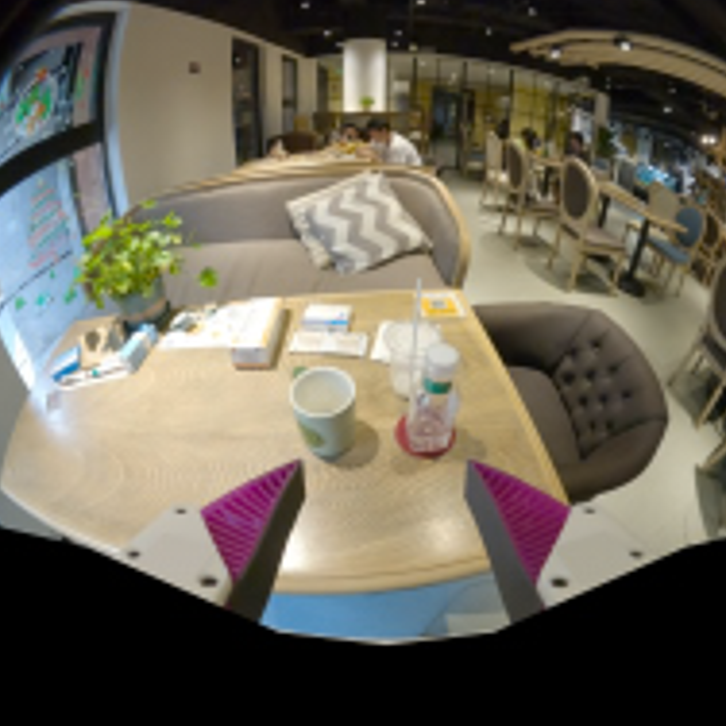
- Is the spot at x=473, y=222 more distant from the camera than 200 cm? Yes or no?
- yes
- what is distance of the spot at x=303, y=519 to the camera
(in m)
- 0.395 m
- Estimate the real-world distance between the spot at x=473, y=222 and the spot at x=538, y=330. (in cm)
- 272.7 cm
